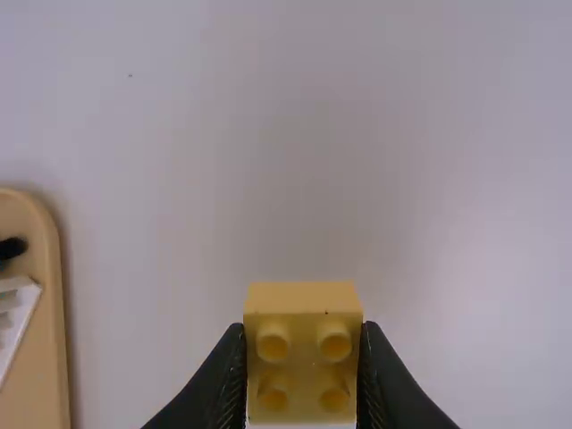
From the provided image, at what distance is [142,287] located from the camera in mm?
201

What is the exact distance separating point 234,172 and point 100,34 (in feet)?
0.371

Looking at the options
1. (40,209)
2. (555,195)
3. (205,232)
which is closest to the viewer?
(555,195)

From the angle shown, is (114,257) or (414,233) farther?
(114,257)

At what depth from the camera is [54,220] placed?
0.212 meters

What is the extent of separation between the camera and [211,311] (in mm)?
191

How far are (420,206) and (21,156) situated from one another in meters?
0.237

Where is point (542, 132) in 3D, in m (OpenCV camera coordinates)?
(0.106, -0.036, 0.148)

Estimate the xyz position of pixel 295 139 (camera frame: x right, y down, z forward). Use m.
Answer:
(0.001, -0.039, 0.173)

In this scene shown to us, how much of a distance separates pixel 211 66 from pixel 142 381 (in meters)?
0.184

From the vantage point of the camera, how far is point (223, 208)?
185 millimetres

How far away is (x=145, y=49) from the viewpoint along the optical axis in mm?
189

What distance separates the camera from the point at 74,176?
0.677ft

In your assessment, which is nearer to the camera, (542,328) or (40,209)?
(542,328)

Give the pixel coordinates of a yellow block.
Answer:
(302, 353)

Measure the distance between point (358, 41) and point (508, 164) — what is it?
0.289 feet

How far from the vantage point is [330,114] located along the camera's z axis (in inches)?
6.62

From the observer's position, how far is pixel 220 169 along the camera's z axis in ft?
0.603
